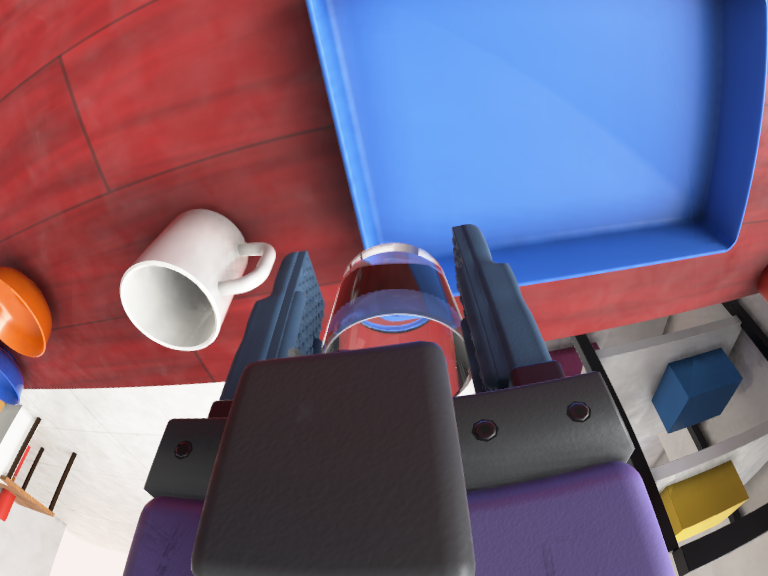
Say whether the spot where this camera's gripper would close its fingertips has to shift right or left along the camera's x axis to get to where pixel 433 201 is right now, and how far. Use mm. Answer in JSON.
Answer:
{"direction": "right", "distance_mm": 39}

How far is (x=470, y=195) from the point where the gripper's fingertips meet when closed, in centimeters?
17.8

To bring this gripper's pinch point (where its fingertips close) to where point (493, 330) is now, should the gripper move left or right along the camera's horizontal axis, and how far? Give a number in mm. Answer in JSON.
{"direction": "right", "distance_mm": 28}

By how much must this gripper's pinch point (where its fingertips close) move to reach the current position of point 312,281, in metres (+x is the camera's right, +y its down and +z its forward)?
(-0.028, 0.006, -0.007)

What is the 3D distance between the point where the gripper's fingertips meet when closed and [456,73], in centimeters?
17.9

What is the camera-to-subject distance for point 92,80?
0.238m

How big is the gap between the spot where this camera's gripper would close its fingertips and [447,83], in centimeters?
17.5

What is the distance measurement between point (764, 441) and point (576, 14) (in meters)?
0.919

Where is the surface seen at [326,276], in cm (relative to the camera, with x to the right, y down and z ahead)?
(-5.2, -1.0, 35.9)

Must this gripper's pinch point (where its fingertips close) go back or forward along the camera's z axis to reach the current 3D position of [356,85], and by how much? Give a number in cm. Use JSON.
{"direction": "forward", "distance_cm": 9.9}

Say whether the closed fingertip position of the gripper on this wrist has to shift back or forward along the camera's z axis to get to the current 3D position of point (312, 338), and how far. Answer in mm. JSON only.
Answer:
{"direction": "back", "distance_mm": 18}

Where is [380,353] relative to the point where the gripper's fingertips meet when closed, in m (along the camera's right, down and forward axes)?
(-0.001, 0.017, -0.103)

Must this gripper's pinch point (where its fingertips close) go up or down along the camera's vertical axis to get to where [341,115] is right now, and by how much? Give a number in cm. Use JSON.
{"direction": "up", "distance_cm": 9.9}

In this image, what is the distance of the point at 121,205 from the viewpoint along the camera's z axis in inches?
12.15

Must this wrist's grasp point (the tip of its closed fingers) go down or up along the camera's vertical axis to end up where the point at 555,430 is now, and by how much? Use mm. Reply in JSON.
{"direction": "down", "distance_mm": 33}

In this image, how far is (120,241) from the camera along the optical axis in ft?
1.086

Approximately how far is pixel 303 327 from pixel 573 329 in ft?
1.177

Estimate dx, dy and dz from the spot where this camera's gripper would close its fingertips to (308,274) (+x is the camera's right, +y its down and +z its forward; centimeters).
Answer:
(-2.9, 0.3, -1.1)

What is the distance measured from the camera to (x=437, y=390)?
0.049m

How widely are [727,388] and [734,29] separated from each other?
922mm
